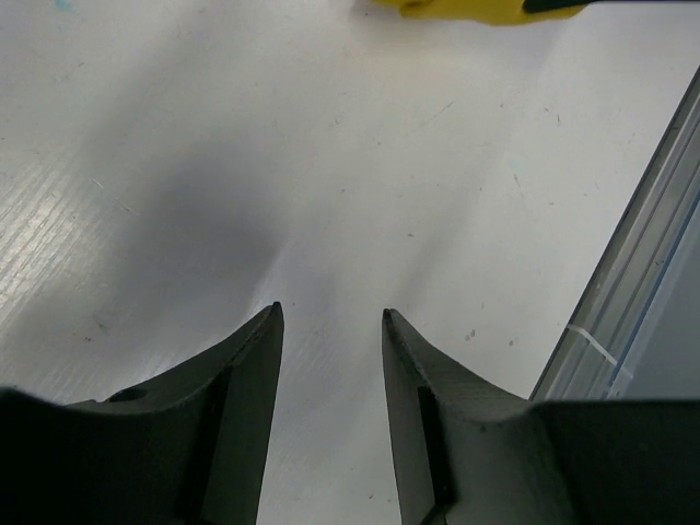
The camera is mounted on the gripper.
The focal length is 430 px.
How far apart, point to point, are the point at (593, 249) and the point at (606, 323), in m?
0.066m

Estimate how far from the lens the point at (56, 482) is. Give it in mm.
41mm

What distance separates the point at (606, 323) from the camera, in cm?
35.3cm

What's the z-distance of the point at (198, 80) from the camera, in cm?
19.0cm

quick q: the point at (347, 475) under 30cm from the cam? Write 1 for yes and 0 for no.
1

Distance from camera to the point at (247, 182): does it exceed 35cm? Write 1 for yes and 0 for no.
0

